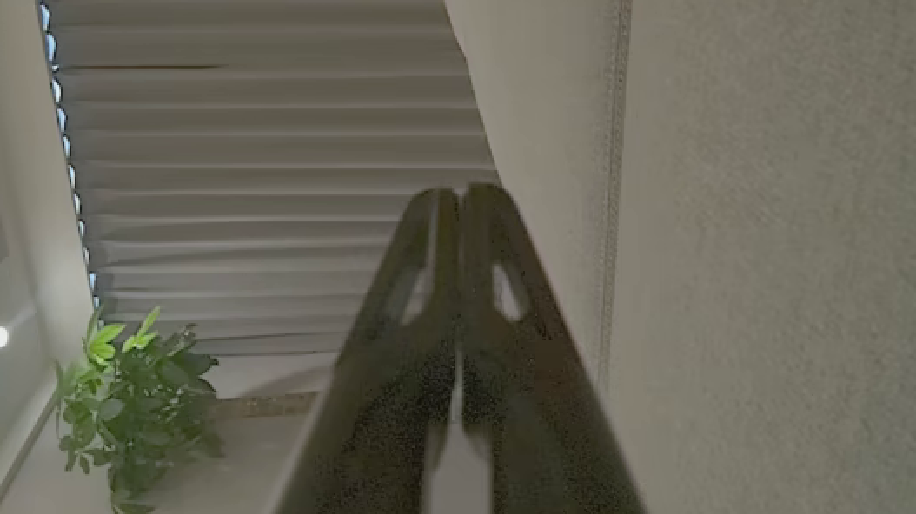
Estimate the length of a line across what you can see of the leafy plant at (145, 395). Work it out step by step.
Real size ≈ 66.6 cm
Opposite edges: (66, 461), (197, 353)
Apparent size = √((197 − 66)² + (461 − 353)²) = 170 px
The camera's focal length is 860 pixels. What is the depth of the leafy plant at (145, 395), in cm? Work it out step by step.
Distance from the camera = focal length × real size / apparent size = 860 × 66.6 / 170 = 336.9 cm
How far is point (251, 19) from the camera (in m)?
3.822
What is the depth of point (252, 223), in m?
4.179
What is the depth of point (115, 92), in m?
3.906
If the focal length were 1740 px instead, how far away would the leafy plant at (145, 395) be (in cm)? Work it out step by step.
Distance from the camera = focal length × real size / apparent size = 1740 × 66.6 / 170 = 681.7 cm
